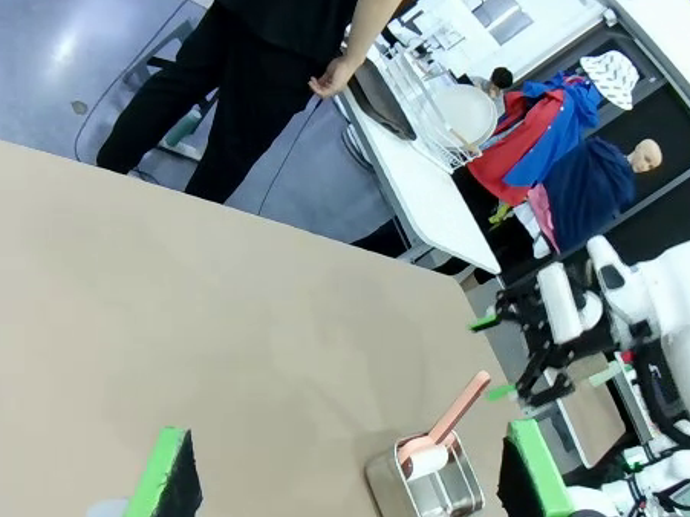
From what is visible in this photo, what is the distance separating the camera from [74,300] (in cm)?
44.5

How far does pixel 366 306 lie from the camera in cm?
85.7

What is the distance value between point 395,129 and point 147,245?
1.22 m

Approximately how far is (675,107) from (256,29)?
411.6 centimetres

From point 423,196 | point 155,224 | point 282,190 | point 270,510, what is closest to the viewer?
point 270,510

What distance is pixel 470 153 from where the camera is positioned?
2093 mm

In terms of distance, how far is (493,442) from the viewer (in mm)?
945

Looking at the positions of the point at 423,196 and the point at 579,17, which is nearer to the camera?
the point at 423,196

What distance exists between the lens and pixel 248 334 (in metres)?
0.61

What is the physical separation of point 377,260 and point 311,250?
0.20m

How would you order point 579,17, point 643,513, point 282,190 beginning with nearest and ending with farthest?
1. point 643,513
2. point 282,190
3. point 579,17

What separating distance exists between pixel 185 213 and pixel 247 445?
11.11 inches

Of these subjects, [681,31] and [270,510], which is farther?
[681,31]

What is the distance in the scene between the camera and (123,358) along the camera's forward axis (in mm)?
455

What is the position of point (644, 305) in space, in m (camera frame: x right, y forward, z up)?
(0.315, 0.525, -0.046)

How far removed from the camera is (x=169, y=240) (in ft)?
1.92

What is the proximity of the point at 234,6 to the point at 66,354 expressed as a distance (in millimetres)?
1099

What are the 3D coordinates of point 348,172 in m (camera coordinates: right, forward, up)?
(0.020, 3.570, 0.560)

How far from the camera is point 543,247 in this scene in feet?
9.81

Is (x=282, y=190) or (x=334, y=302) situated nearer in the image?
(x=334, y=302)

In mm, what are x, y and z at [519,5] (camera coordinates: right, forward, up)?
(1701, 4889, 2492)

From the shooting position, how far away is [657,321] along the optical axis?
523 mm

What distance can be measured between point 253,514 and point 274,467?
2.50 inches
